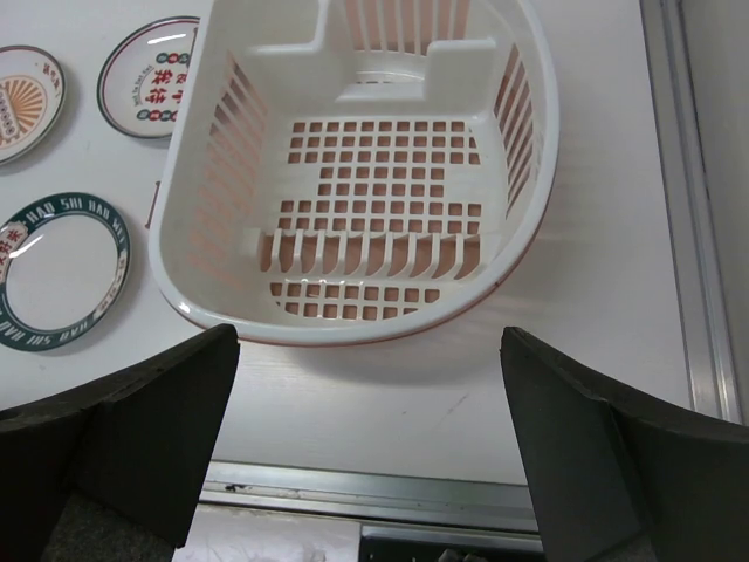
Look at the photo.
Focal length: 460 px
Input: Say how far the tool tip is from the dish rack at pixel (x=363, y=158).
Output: 17.1 inches
